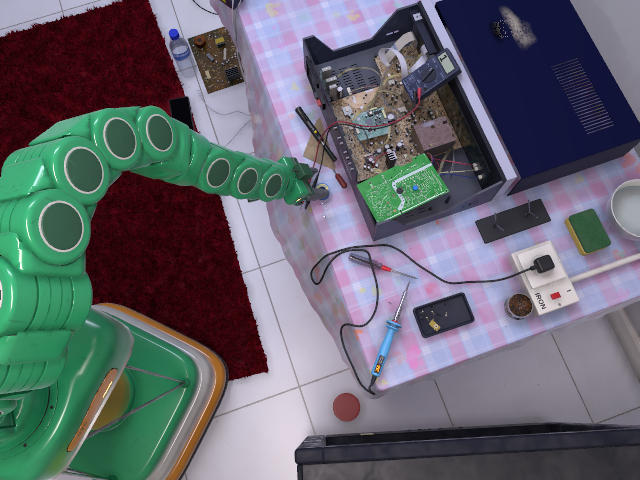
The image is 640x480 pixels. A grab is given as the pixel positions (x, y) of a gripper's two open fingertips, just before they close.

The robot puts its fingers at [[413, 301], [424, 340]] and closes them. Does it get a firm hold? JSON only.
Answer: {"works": false, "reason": "slips"}

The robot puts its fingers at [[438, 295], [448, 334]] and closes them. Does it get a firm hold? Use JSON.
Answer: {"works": true}

